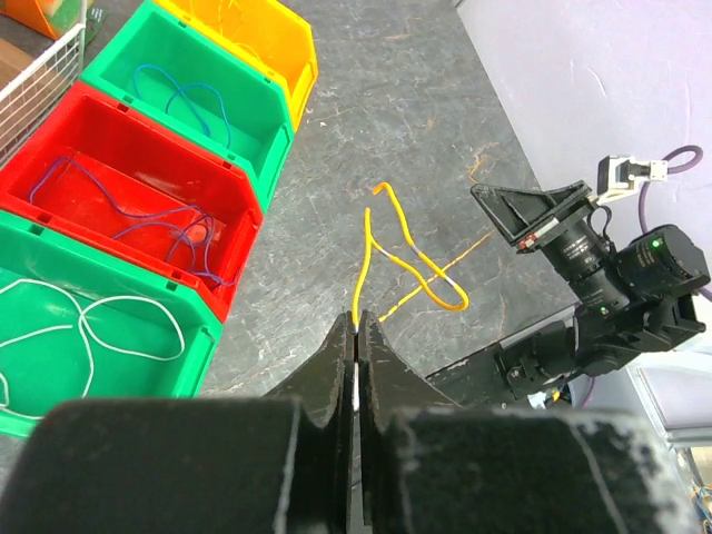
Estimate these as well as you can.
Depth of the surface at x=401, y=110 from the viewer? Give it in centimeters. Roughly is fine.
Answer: It's roughly 69 centimeters from the lens.
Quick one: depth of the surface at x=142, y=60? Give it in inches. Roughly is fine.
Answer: Around 17 inches.
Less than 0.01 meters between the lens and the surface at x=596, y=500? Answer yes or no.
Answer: No
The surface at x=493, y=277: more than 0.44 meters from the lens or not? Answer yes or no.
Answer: Yes
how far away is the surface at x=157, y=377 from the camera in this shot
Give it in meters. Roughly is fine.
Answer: It's about 0.35 meters away.
